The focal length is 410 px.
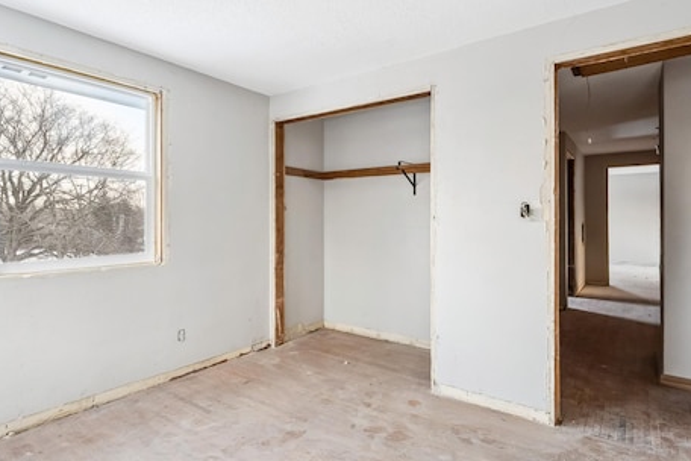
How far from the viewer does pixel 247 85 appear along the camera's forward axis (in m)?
3.76

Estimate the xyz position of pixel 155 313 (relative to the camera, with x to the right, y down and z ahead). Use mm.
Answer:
(-1464, 635, 3199)

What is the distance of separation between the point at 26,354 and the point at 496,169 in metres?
3.17

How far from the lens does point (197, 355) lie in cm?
350

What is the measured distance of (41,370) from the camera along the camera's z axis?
2610 millimetres

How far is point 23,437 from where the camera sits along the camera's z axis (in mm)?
2453

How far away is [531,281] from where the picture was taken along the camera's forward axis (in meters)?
2.56

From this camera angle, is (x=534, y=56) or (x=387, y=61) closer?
(x=534, y=56)

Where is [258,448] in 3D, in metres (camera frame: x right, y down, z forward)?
(-0.48, 1.21, 2.30)

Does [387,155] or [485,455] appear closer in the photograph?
[485,455]

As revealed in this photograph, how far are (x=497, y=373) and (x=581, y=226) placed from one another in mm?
5642

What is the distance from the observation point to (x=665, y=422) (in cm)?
245

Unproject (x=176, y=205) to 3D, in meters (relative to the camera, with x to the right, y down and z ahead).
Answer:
(-1.35, -0.21, 3.31)

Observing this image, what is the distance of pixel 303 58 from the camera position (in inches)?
122

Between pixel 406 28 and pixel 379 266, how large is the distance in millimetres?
2442

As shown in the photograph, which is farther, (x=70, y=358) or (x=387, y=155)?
(x=387, y=155)

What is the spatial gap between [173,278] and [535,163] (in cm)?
281

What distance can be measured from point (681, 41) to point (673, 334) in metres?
2.13

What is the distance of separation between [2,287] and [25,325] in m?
0.27

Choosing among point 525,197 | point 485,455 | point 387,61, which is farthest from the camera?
point 387,61

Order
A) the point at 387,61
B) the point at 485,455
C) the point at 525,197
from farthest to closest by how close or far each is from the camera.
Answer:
the point at 387,61 → the point at 525,197 → the point at 485,455

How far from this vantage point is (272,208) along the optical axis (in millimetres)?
4089

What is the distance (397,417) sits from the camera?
2617mm
